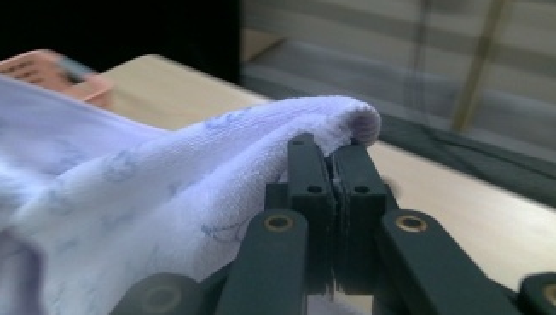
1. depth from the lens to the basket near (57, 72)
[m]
0.57
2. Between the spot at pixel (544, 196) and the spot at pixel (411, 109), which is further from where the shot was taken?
spot at pixel (411, 109)
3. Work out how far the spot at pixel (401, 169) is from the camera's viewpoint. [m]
0.47
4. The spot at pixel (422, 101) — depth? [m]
1.61
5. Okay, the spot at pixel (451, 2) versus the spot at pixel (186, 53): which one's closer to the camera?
spot at pixel (451, 2)
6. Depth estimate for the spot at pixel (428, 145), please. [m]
1.47
